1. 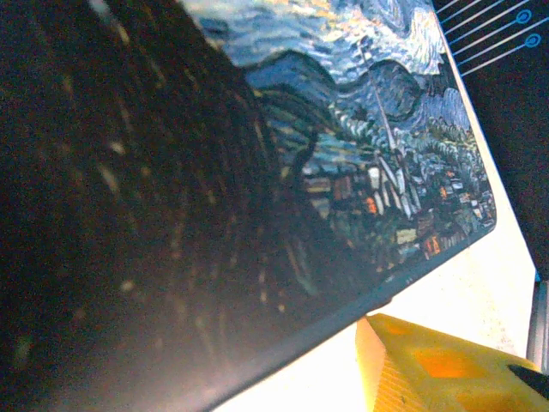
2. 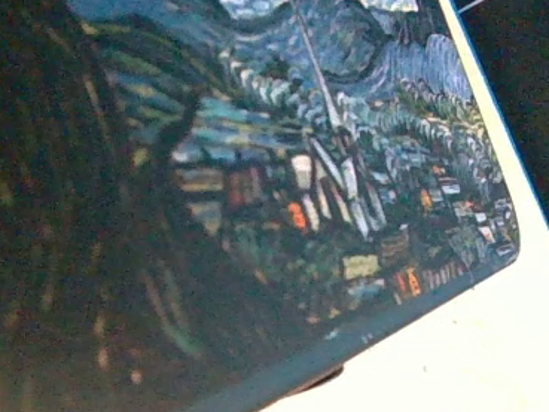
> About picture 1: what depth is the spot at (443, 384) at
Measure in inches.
About 2.3 inches
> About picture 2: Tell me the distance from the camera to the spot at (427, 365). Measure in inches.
About 9.6 inches
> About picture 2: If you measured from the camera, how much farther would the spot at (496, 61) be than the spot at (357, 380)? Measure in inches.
About 15.1 inches
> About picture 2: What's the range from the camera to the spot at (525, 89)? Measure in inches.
About 22.5 inches
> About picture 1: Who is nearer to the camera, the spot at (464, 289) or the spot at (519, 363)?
The spot at (519, 363)
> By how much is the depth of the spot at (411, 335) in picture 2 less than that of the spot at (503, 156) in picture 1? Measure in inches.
11.7 inches
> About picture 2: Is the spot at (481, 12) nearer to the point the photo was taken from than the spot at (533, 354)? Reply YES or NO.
NO
